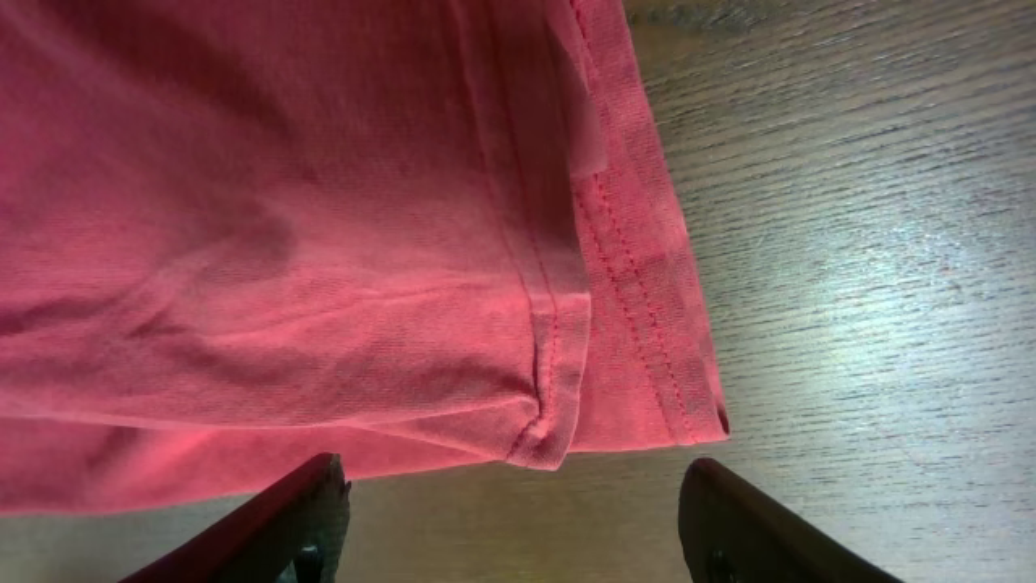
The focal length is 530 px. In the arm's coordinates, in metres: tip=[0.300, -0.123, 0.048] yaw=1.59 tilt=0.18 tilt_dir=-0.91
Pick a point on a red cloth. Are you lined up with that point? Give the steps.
Red cloth: at (347, 259)
Spot straight below the gripper: (539, 333)
Error right in the picture ≈ -0.046 m
Error up in the picture ≈ 0.021 m
Picture right, in the arm's axes = (cos(yaw), sin(yaw)) = (cos(1.59), sin(1.59)) = (-0.019, 1.000)
Picture up, in the arm's axes = (-sin(yaw), cos(yaw)) = (-1.000, -0.019)
Move = error right · picture right + error up · picture up = -0.046 · (-0.019, 1.000) + 0.021 · (-1.000, -0.019) = (-0.020, -0.046) m
New position = tip + move = (0.300, -0.123) + (-0.020, -0.046) = (0.280, -0.169) m
Length of the move = √((-0.020)² + (-0.046)²) = 0.050 m
Lined up (within 0.02 m)? 0.050 ≥ 0.02, so no
